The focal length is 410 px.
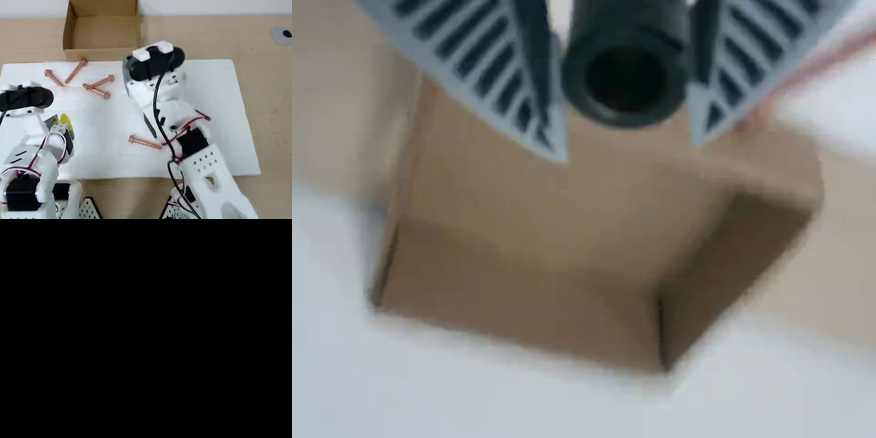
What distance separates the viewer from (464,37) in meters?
0.086

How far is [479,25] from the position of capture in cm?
8.5

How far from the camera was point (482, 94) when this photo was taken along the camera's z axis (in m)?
0.093
